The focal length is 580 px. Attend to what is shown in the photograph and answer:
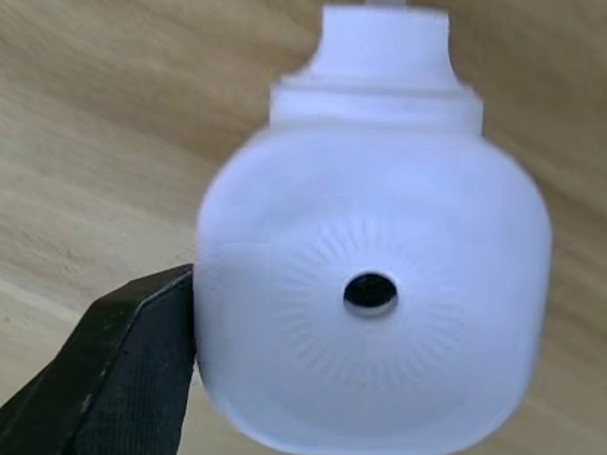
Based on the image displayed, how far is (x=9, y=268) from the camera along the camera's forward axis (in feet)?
0.483

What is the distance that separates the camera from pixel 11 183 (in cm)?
13.3

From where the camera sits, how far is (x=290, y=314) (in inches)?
3.54

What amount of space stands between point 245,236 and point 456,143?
3.4cm

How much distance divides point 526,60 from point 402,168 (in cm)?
5.0

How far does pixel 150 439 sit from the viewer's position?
0.254 ft

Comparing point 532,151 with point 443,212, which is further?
point 532,151

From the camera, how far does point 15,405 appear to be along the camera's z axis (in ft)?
0.216

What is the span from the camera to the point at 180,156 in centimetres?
12.7

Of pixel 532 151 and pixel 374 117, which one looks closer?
pixel 374 117

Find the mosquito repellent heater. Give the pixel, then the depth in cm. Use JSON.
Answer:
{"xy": [374, 294], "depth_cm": 9.1}

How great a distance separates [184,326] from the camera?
0.092 meters

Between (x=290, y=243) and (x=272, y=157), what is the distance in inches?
0.51

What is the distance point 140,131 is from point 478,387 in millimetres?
85

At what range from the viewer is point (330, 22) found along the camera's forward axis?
0.092 metres

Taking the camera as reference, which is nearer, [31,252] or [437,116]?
[437,116]

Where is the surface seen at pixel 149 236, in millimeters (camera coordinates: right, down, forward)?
(-34, 2, 135)

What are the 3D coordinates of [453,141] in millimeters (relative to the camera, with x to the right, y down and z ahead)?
(22, -13, 85)
